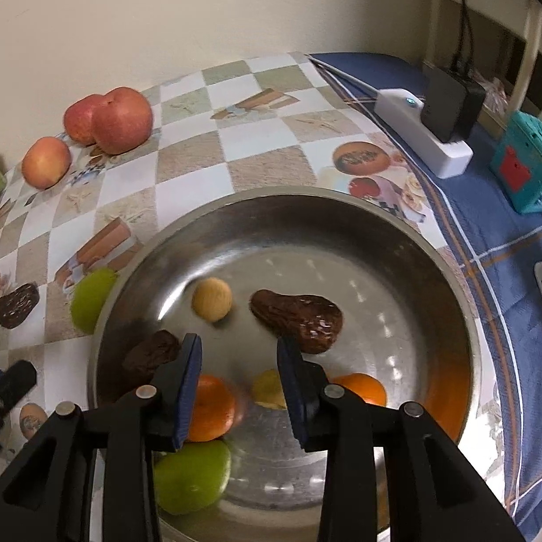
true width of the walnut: 28 mm
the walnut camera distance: 169 mm
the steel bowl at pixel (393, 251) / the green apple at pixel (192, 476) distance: 174 mm
